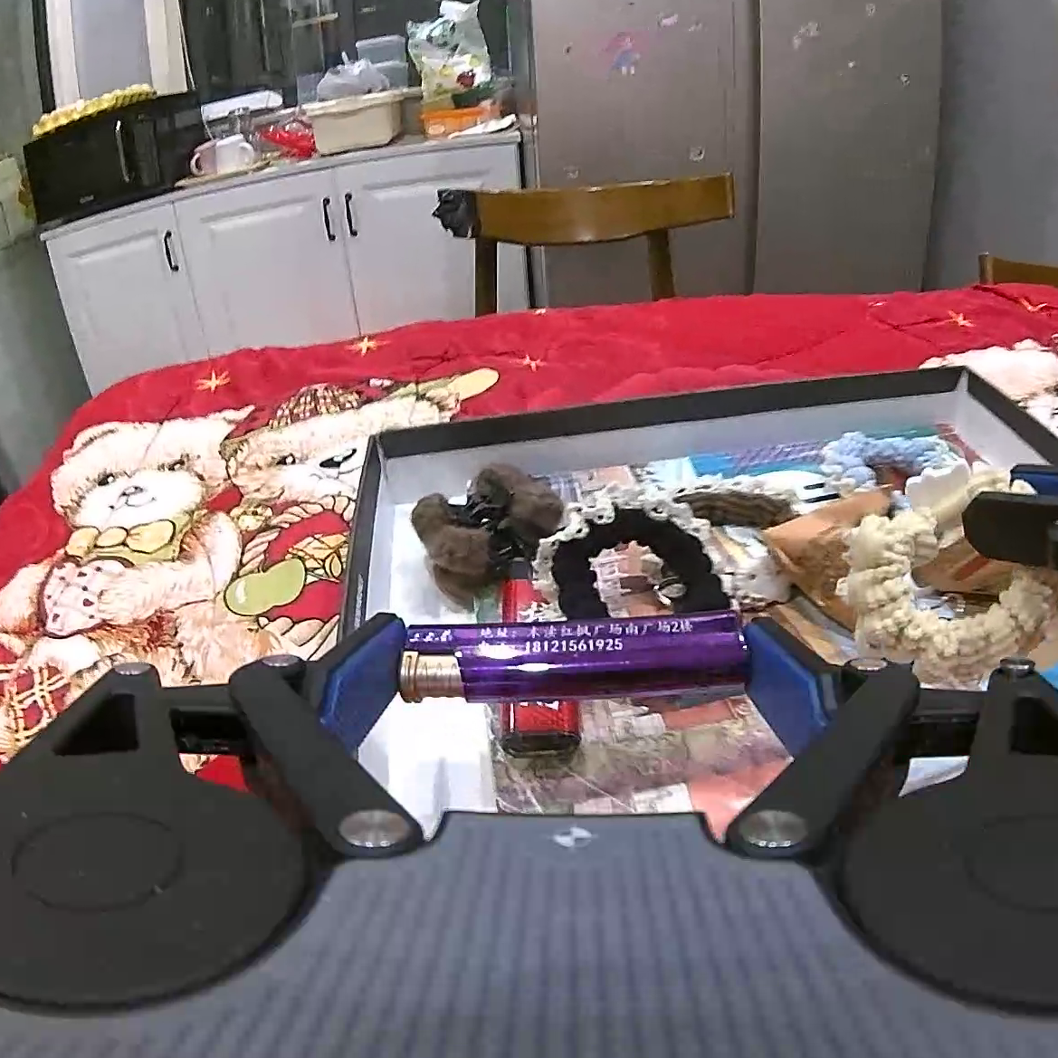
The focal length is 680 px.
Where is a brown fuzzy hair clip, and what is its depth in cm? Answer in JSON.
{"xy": [473, 543], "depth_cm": 24.3}
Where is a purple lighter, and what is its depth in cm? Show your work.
Location: (654, 653)
Opposite edges: (571, 621), (575, 699)
Span in pixels = sqrt((575 - 571)**2 + (699 - 621)**2) = 78 px
Actual span ~ 1.8 cm
Distance from the camera = focal length * actual span / span in pixels = 680 * 1.8 / 78 = 15.7 cm
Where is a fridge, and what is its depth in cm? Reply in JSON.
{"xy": [765, 41], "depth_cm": 111.2}
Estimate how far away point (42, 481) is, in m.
0.34
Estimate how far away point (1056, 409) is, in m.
0.37
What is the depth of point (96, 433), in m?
0.38
